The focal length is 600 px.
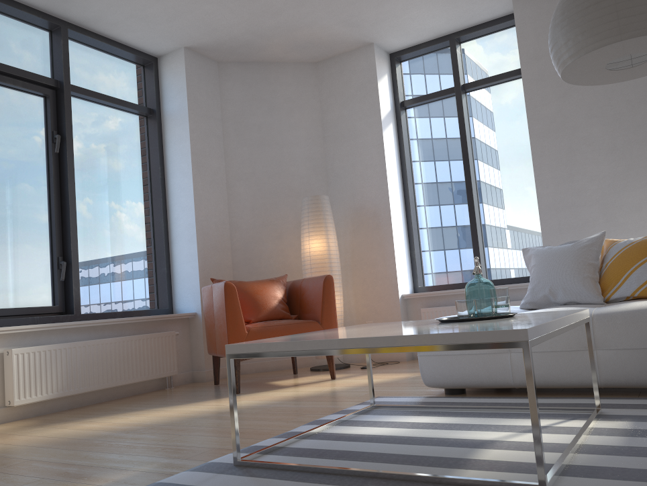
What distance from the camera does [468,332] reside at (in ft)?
5.61

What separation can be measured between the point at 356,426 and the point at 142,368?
2495 millimetres

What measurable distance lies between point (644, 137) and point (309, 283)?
9.00ft

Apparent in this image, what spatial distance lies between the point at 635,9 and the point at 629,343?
4.82ft

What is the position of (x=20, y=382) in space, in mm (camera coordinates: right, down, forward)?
(-1924, 882, 3766)

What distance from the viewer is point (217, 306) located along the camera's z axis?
432 cm

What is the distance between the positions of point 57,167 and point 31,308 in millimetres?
1111

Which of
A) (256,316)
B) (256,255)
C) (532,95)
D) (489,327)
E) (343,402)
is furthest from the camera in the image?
(256,255)

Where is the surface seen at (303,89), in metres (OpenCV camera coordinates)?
(-0.20, -1.53, 5.96)

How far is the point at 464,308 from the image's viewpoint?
237 centimetres

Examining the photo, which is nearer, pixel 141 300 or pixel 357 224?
pixel 141 300

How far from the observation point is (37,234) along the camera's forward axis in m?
4.45

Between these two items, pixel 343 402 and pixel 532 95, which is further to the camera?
pixel 532 95

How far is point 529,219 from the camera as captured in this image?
5.30 metres

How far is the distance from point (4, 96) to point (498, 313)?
3.88m

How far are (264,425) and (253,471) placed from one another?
879 mm

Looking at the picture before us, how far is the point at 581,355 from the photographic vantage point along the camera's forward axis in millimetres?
2895

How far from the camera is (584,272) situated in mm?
3502

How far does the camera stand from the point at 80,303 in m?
4.69

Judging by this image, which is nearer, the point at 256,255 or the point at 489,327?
the point at 489,327

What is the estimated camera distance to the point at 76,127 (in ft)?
16.0

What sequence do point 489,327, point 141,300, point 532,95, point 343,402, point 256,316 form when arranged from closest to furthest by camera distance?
point 489,327 → point 343,402 → point 256,316 → point 532,95 → point 141,300

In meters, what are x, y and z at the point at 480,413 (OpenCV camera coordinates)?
(0.71, 0.77, 2.68)
